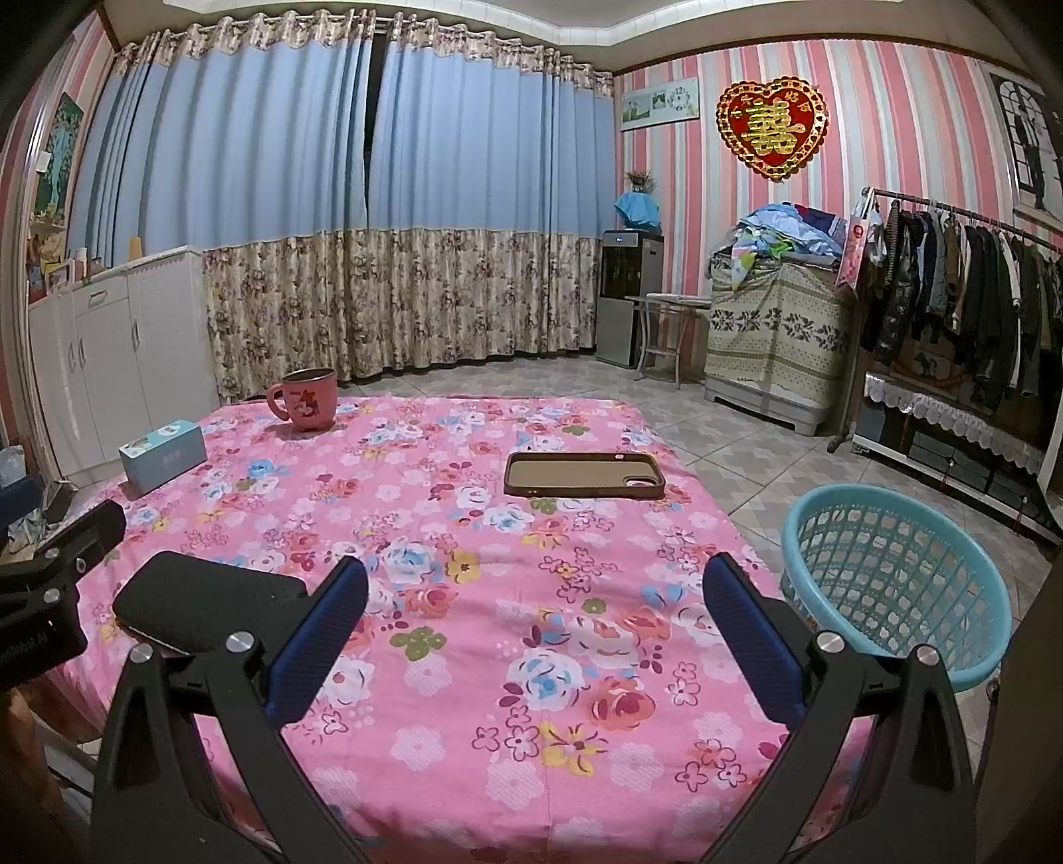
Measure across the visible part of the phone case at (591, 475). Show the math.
True size ≈ 15.6 cm
Endpoints: (503, 474), (664, 476)
Size in the image = √((664 − 503)² + (476 − 474)²) = 161 px
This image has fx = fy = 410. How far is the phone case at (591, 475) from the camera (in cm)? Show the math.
Distance from the camera = focal length × true size ÷ size in the image = 410 × 15.6 ÷ 161 = 39.7 cm
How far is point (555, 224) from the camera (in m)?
2.731
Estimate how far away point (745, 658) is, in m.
0.077
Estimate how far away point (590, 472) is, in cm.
39.7
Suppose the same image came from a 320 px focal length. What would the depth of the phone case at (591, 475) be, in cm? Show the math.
Distance from the camera = focal length × true size ÷ size in the image = 320 × 15.6 ÷ 161 = 31.0 cm
